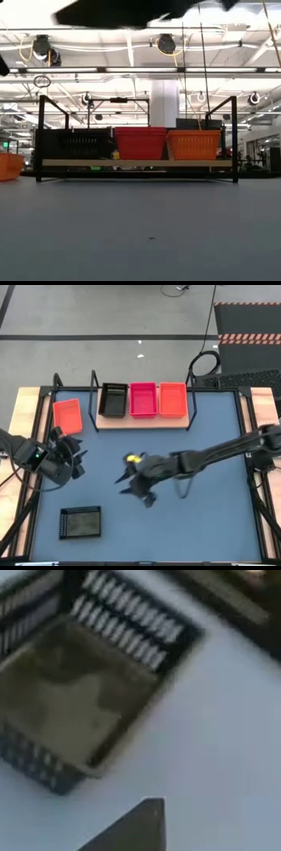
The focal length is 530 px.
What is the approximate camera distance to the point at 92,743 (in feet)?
1.062

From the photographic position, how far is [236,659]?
43.2 cm

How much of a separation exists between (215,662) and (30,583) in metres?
0.160

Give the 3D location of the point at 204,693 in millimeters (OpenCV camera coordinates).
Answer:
(49, -13, 391)

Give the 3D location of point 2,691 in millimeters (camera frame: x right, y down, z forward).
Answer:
(-82, -11, 326)

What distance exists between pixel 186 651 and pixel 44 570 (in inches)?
4.11

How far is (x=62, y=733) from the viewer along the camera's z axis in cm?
32.1

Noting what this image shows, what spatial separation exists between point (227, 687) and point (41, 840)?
197 mm

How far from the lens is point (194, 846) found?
30.2 centimetres

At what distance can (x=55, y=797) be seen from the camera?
294 millimetres

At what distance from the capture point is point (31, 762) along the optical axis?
0.285 meters

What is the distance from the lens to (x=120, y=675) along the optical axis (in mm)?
371

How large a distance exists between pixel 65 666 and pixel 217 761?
0.121 meters

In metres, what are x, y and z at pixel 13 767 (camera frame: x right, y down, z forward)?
(-0.069, 0.032, 0.297)

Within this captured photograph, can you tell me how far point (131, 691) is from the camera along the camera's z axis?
364mm

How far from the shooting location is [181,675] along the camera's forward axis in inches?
15.59

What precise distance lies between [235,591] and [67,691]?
208 mm
